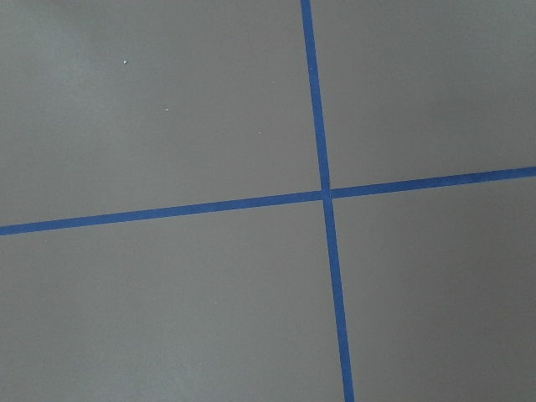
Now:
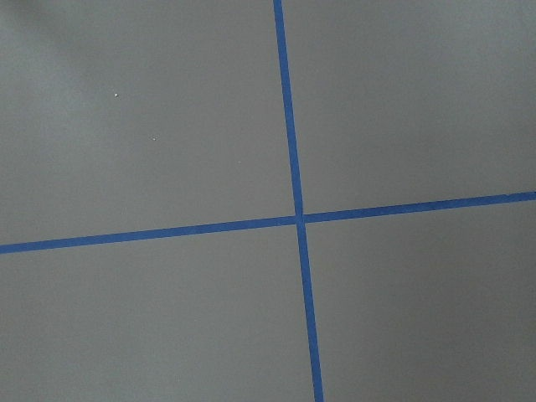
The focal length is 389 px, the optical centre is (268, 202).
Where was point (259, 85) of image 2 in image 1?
[280, 45]
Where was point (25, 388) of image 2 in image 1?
[44, 370]
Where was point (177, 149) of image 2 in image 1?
[192, 120]
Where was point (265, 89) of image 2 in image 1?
[286, 50]
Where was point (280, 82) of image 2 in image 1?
[304, 41]
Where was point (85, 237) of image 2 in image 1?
[98, 216]
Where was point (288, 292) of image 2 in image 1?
[314, 273]
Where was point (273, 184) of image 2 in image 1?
[297, 156]
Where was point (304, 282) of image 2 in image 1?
[331, 263]
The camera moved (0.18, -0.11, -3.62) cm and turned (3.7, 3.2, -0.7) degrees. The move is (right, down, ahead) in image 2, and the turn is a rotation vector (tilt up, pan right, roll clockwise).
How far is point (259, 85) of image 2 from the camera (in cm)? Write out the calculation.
In image 1: (280, 45)
Lens distortion: small
Without the rotation = (280, 45) rotated by (-3.7, -3.2, 0.7) degrees = (260, 74)
Shift in y = 74 - 85 = -11 px
Pixels from centre = 74 - 202 = -128 px
Depth = (focal length * move down - pixels from centre * move ahead) / shift = (389 * (-0.11) - (-128) * (-3.62)) / (-11) = (-42.79 - 463.36) / (-11) = -506.15 / (-11) = 46.0 cm
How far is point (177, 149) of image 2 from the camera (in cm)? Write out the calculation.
In image 1: (192, 120)
Lens distortion: small
Without the rotation = (192, 120) rotated by (-3.7, -3.2, 0.7) degrees = (171, 144)
Shift in x = 171 - 177 = -6 px, too small to triangulate
Depth ~ 45.6 cm
